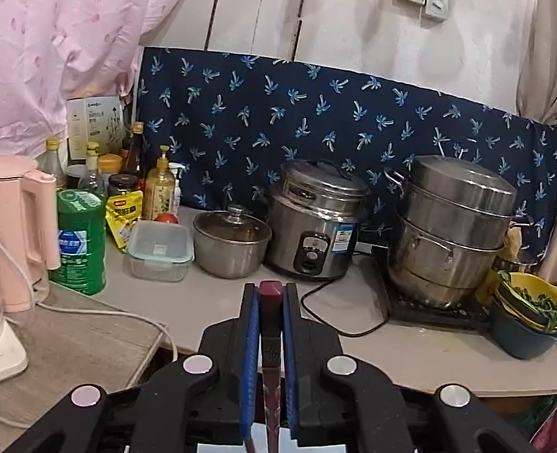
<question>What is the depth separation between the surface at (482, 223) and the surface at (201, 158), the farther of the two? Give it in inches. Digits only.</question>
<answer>17.1</answer>
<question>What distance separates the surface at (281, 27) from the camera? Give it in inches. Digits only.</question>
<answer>40.7</answer>
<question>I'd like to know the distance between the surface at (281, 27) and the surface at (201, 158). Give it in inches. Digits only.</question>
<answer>19.5</answer>
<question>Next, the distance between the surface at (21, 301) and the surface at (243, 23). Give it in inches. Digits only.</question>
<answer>39.4</answer>
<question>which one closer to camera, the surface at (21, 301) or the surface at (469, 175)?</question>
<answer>surface at (21, 301)</answer>
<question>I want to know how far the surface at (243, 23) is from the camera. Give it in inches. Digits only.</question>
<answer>40.9</answer>
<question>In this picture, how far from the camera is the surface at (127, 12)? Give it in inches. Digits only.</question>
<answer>30.2</answer>
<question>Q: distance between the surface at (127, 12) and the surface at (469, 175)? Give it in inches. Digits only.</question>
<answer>36.1</answer>
